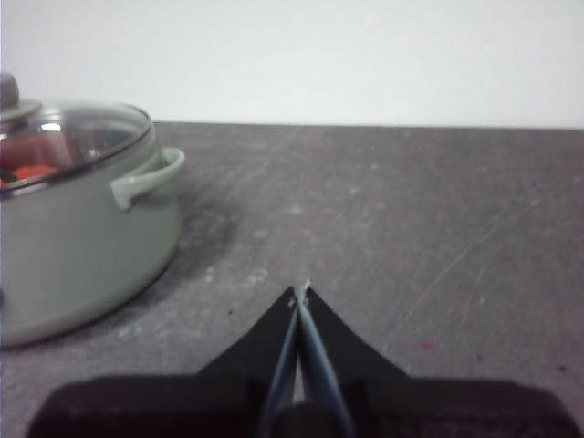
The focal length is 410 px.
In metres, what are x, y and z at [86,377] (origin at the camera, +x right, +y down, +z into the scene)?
(-0.156, 0.117, 0.302)

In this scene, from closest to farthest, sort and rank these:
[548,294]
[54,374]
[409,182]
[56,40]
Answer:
[54,374] → [548,294] → [409,182] → [56,40]

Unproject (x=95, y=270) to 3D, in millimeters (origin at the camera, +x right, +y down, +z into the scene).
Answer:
(-155, 40, 314)

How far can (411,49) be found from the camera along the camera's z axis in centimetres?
68.9

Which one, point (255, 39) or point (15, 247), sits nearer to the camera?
point (15, 247)

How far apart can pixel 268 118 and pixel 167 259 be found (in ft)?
1.62

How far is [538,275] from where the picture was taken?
367 millimetres

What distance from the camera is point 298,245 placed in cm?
43.7

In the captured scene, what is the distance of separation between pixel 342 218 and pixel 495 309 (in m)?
0.20

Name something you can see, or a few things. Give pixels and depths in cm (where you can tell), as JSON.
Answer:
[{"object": "pot", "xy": [83, 247], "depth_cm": 30.3}, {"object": "lid", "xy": [78, 132], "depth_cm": 43.5}, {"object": "orange pumpkin", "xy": [32, 170]}]

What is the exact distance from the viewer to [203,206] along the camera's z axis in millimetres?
528

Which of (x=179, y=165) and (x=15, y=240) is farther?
(x=179, y=165)

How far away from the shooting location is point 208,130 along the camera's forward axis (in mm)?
808

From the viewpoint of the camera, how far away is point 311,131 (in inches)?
29.75

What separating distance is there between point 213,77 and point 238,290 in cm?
55.4

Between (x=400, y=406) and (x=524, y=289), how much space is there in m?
0.35

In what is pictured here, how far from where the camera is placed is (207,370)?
0.08 metres

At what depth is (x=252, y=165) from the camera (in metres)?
0.63
